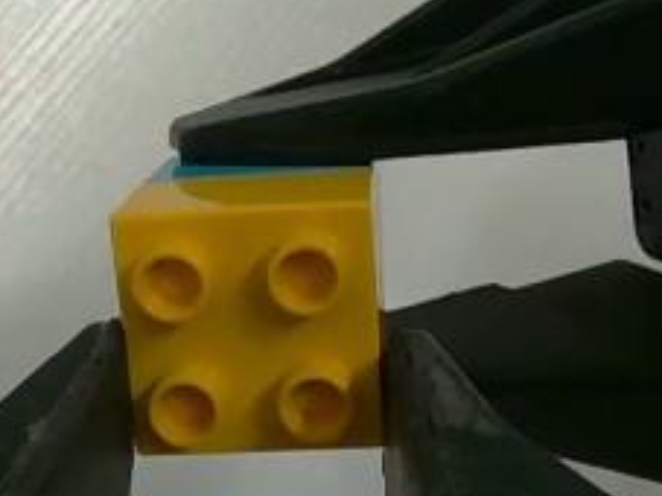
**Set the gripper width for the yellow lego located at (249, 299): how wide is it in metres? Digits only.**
0.032

